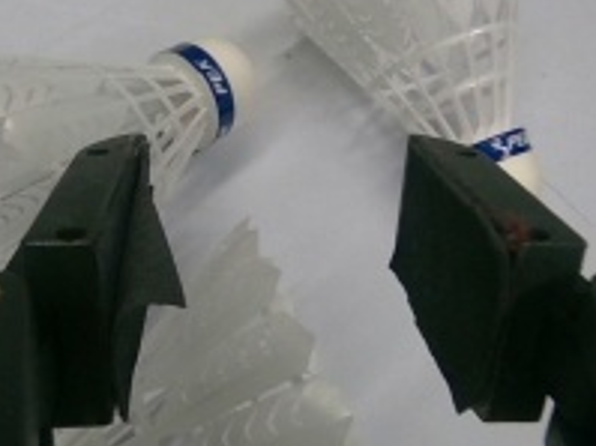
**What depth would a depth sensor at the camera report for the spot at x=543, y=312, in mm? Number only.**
83

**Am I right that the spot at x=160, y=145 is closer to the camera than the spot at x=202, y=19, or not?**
yes

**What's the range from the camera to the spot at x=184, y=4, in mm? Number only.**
193

